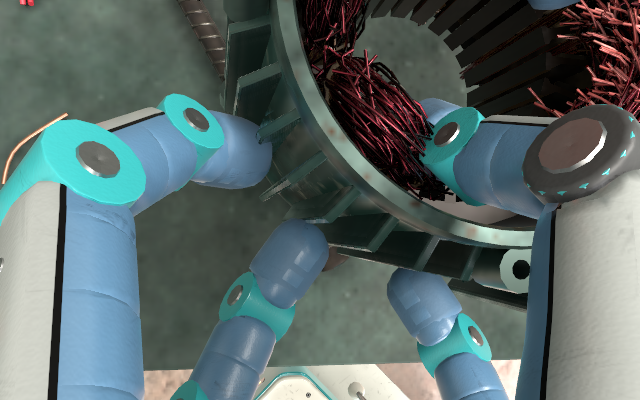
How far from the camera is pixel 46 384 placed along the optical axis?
0.150ft

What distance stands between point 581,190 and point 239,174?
2.57 inches

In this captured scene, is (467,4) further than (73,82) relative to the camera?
No

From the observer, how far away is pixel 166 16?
0.263m

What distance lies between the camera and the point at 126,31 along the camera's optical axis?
25.9 centimetres

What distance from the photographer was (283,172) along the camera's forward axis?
0.148 m

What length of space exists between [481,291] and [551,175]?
10.0cm

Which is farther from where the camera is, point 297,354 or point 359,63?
point 297,354

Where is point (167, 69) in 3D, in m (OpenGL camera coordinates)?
(-0.079, 0.068, -0.261)

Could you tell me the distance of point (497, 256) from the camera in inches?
3.84

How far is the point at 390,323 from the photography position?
0.271 m

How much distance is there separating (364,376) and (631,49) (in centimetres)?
97.0

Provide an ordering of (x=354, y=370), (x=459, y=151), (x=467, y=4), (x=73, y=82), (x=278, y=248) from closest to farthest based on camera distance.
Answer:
(x=459, y=151)
(x=278, y=248)
(x=467, y=4)
(x=73, y=82)
(x=354, y=370)

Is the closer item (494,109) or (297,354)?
(494,109)

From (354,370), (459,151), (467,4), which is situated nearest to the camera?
(459,151)

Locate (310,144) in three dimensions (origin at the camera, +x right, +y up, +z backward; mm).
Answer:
(-2, 11, -102)

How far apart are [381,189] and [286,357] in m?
0.191

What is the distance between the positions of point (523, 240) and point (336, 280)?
178mm

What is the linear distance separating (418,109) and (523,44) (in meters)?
0.065

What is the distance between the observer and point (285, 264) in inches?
4.67

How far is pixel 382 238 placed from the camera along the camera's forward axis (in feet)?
0.332

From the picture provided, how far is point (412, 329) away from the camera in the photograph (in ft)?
0.428

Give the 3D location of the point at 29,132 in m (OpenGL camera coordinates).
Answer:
(-0.143, 0.033, -0.247)
